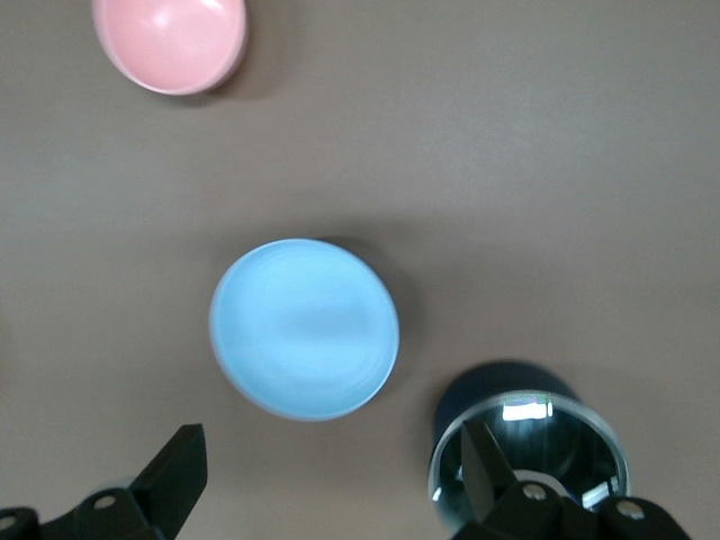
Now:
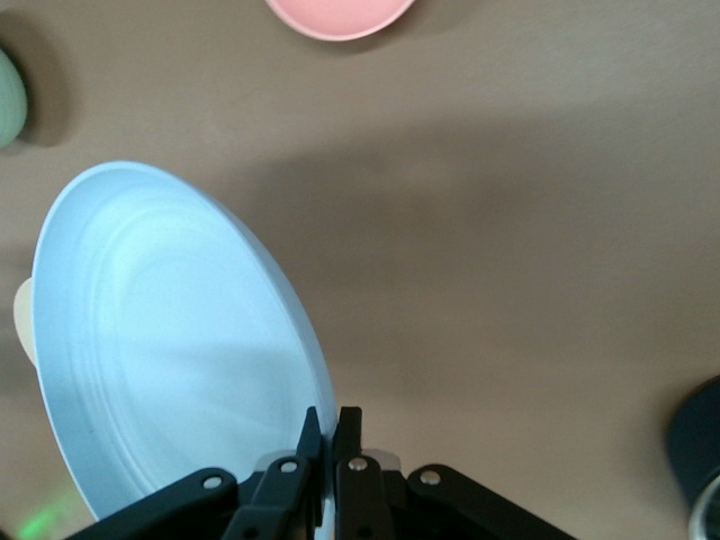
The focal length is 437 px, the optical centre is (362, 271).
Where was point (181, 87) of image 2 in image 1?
[37, 116]
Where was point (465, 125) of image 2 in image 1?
[273, 167]
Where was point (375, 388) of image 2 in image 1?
[200, 396]
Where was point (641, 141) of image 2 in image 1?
[394, 187]
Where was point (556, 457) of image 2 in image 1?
[354, 451]
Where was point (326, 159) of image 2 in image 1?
[164, 187]
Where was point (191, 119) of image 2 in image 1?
[44, 145]
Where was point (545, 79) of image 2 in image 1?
[328, 138]
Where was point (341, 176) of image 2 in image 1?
[175, 202]
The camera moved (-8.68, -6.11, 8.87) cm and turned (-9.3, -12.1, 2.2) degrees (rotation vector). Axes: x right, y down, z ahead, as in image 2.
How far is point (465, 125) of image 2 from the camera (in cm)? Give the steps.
Same point in image 1: (273, 167)
Lens distortion: small
With the camera's turn undone = (273, 167) rotated by (9.3, 12.1, -2.2) degrees = (359, 93)
Disparity in x = 359 - 465 = -106 px
Pixels from centre = 359 - 362 = -3 px
Depth = (focal length * move right - pixels from centre * move ahead) / disparity = (437 * (-8.68) - (-3) * 8.87) / (-106) = (-3793.16 - (-26.61)) / (-106) = -3766.55 / (-106) = 35.5 cm
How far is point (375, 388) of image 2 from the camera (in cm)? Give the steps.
Same point in image 1: (200, 396)
Lens distortion: small
With the camera's turn undone = (200, 396) rotated by (9.3, 12.1, -2.2) degrees = (305, 321)
Disparity in x = 305 - 375 = -70 px
Pixels from centre = 305 - 362 = -57 px
Depth = (focal length * move right - pixels from centre * move ahead) / disparity = (437 * (-8.68) - (-57) * 8.87) / (-70) = (-3793.16 - (-505.59)) / (-70) = -3287.57 / (-70) = 47.0 cm
